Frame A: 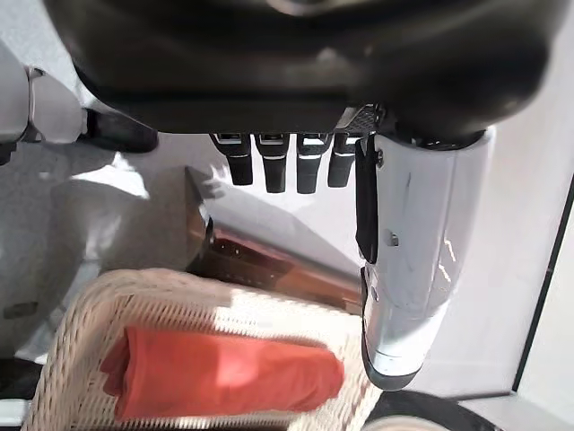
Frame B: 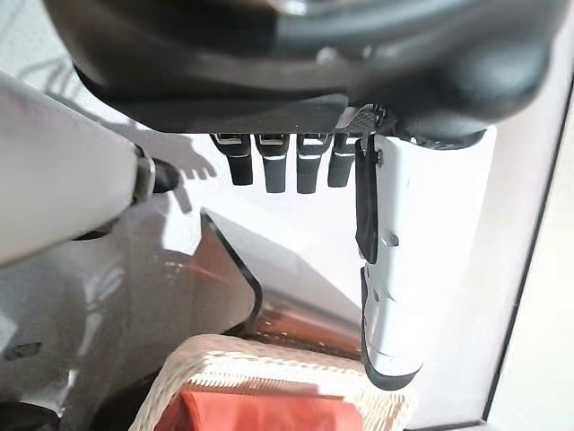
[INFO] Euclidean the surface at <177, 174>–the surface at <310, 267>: 420 millimeters
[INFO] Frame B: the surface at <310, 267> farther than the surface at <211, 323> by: 156 millimeters
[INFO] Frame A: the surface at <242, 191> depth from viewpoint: 681 millimeters
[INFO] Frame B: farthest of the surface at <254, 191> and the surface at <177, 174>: the surface at <254, 191>
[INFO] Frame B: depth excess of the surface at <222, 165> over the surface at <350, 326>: 243 millimeters
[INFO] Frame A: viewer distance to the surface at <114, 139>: 533 millimeters
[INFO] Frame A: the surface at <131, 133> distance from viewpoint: 546 millimeters
